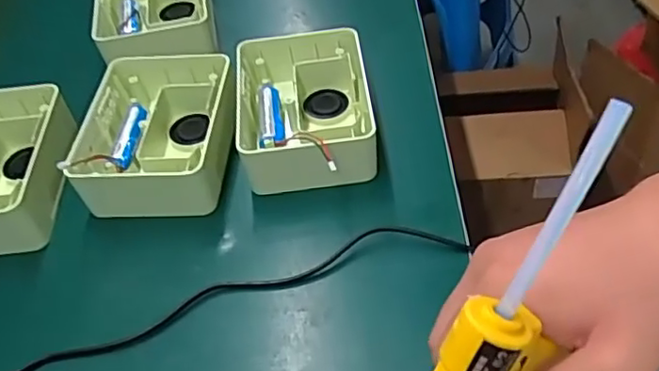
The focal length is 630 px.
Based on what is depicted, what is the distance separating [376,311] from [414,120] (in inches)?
30.14

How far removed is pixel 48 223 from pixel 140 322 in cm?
12.7

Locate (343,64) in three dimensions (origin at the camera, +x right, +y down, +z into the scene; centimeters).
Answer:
(1.3, -10.3, 54.9)

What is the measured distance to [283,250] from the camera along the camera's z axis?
462 millimetres

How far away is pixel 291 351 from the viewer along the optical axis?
0.405 m

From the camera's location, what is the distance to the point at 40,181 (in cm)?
51.2

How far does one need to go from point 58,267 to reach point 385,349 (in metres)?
0.253

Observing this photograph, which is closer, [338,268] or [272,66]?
[338,268]

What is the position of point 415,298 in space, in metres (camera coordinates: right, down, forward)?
(0.059, 0.077, 0.421)

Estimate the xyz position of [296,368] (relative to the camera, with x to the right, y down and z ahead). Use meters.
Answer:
(-0.021, 0.117, 0.396)

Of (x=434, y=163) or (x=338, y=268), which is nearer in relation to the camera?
(x=338, y=268)

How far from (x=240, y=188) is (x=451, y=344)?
0.937 ft

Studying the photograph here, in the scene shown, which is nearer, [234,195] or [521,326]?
[521,326]

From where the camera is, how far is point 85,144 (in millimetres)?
515

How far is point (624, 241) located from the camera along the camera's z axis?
0.275m

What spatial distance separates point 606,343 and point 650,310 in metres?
0.025

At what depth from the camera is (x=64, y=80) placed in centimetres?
105.7

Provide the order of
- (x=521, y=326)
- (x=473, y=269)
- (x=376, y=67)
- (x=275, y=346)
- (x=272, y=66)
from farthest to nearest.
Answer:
(x=376, y=67) → (x=272, y=66) → (x=275, y=346) → (x=473, y=269) → (x=521, y=326)

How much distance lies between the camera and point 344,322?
41.5 cm

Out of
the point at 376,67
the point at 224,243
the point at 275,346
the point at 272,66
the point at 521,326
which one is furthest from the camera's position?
the point at 376,67

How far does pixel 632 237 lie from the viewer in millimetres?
276

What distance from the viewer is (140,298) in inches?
17.53

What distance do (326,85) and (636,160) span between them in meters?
0.757
